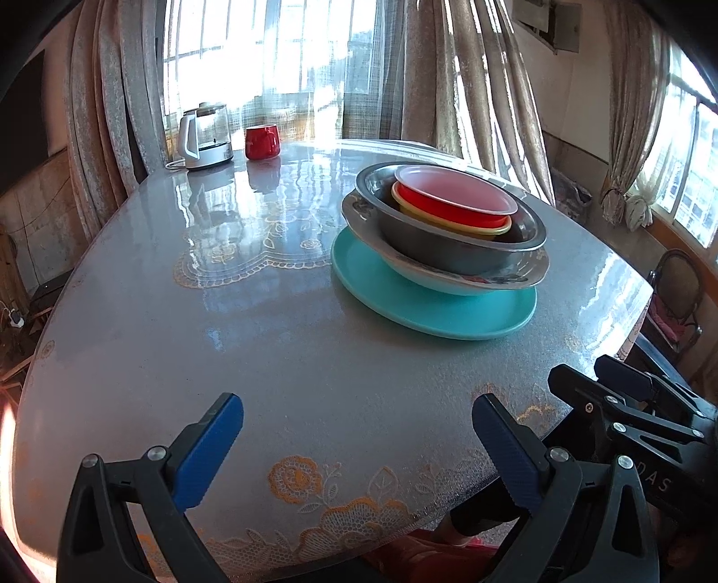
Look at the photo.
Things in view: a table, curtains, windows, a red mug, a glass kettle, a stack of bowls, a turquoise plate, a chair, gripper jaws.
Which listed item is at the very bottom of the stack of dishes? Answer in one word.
Plate
Along the viewing direction, how far away is point <343, 170>?
19.6 inches
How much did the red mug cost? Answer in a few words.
Can't tell from the photo
depth of the kettle at <202, 134>
18.7 inches
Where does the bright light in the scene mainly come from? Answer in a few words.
Daylight through the windows
Along the viewing direction, how far away is point <343, 293>?
8.8 inches
depth of point <304, 189>
15.8 inches
